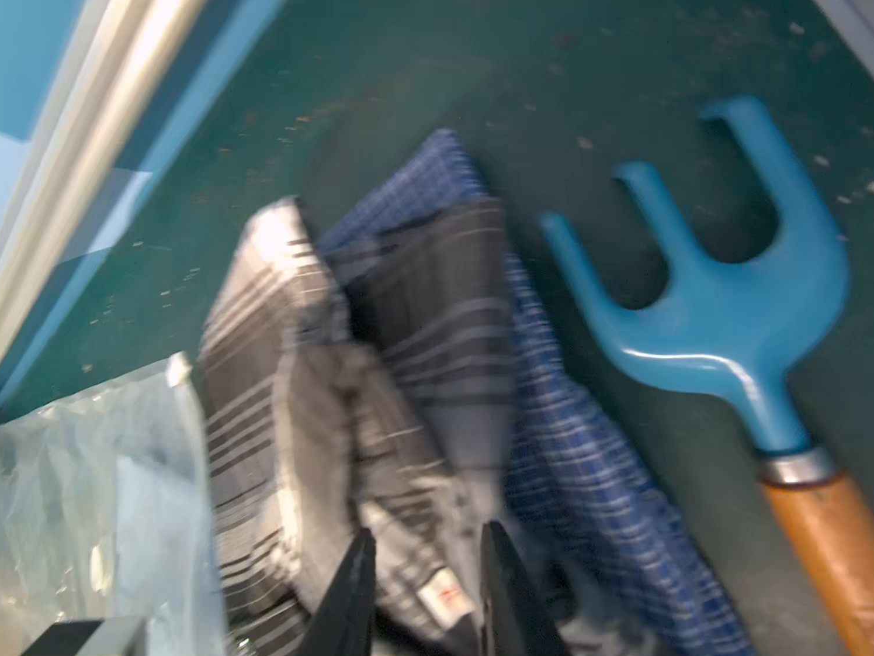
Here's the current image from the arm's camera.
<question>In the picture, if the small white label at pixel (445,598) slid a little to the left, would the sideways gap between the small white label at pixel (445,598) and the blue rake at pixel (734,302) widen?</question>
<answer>yes</answer>
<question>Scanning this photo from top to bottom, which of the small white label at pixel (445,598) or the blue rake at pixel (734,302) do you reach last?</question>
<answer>the small white label</answer>
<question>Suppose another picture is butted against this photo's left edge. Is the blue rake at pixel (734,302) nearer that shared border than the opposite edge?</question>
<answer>no</answer>
